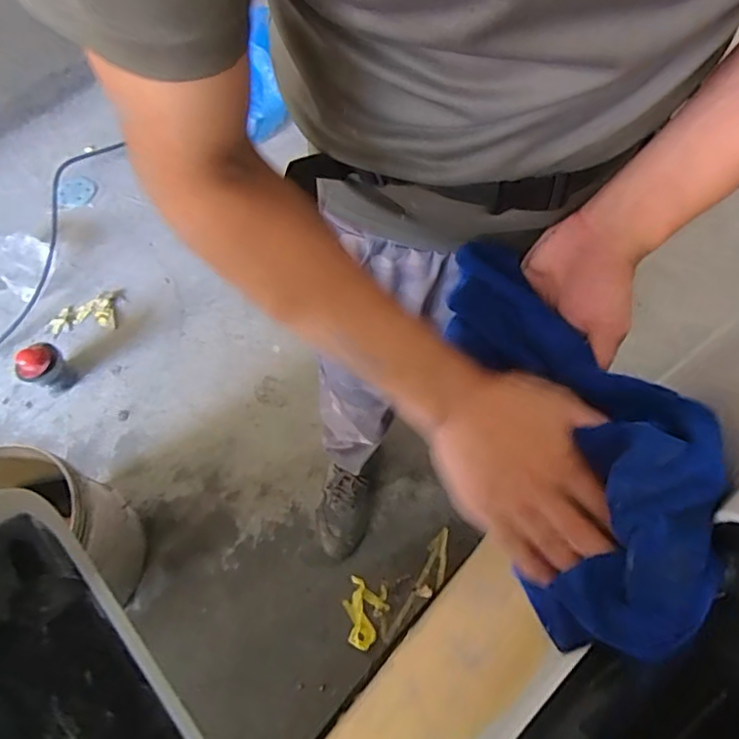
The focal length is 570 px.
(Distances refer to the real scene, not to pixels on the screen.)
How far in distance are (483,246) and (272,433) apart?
2.850 ft

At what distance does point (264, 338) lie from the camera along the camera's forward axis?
136.0 cm

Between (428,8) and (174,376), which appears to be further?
(174,376)

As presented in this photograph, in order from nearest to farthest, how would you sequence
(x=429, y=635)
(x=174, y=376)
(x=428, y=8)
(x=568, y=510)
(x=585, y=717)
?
(x=428, y=8)
(x=585, y=717)
(x=568, y=510)
(x=429, y=635)
(x=174, y=376)

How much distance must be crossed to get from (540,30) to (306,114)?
0.220 meters

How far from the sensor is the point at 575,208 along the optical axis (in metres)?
0.431

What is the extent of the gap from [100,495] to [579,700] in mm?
949

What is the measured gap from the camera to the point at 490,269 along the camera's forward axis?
0.486m

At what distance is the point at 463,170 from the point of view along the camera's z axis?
377 mm

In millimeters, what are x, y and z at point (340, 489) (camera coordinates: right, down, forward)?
(-63, 230, 1172)

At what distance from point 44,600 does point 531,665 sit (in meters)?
0.294

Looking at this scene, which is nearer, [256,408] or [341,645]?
[341,645]

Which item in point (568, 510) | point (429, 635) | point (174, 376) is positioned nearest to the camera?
point (568, 510)

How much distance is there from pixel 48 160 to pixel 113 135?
23.0 cm

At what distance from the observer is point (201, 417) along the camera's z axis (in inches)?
50.92

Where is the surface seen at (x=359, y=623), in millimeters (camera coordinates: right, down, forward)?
(-23, 469, 1144)

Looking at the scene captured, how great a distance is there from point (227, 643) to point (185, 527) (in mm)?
246

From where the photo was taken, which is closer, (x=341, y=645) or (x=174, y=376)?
(x=341, y=645)

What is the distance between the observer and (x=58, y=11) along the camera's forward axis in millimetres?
236

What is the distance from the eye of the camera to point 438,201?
0.436 meters

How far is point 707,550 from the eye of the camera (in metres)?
0.322

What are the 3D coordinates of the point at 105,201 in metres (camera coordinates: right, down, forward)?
(-0.788, -0.507, 1.605)

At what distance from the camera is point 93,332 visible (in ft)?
4.662
